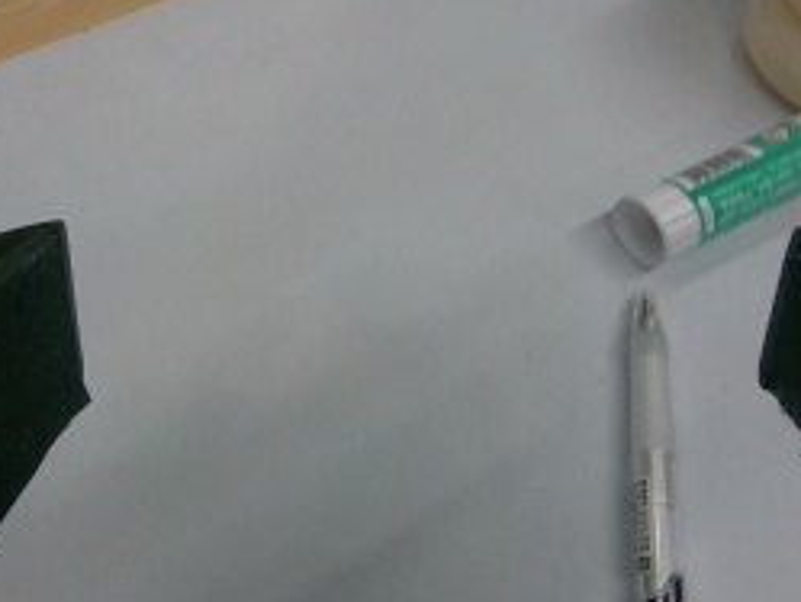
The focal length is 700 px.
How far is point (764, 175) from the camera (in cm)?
23.0
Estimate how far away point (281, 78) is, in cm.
30.3
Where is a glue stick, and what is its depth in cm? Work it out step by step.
Pixel: (767, 169)
Edges: (734, 149), (763, 209)
Apparent size = √((763 - 734)² + (209 - 149)²) = 67 px
Physical size ≈ 2.2 cm
Distance = focal length · physical size / apparent size = 700 · 2.2 / 67 = 23.0 cm
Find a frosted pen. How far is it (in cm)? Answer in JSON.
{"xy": [651, 358], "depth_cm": 20.7}
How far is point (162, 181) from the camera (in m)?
0.27
